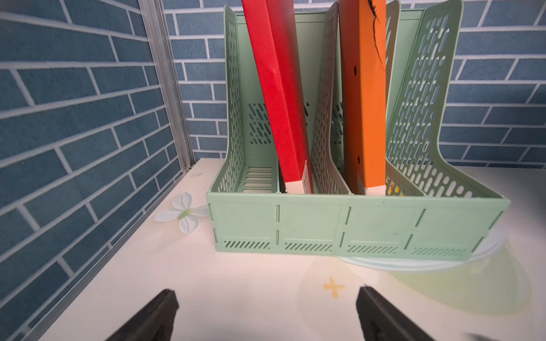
Determine whether the spot at pixel [345, 291] is located at a distance greater than 42 cm from the camera. Yes or no?
=> No.
Is it the spot at pixel [418, 134] or the spot at pixel [323, 218] that's closer to the camera?
=> Checking the spot at pixel [418, 134] against the spot at pixel [323, 218], the one with less depth is the spot at pixel [323, 218].
the spot at pixel [83, 15] or the spot at pixel [417, 59] nearer to camera
=> Looking at the spot at pixel [83, 15] and the spot at pixel [417, 59], what sits nearer the lens is the spot at pixel [83, 15].
Has the spot at pixel [380, 141] got more than 10 cm of space between it and the camera? Yes or no?
=> Yes.
Give me the range from the camera to the spot at pixel [147, 122].
=> The image puts the spot at pixel [147, 122] at a depth of 40 cm.
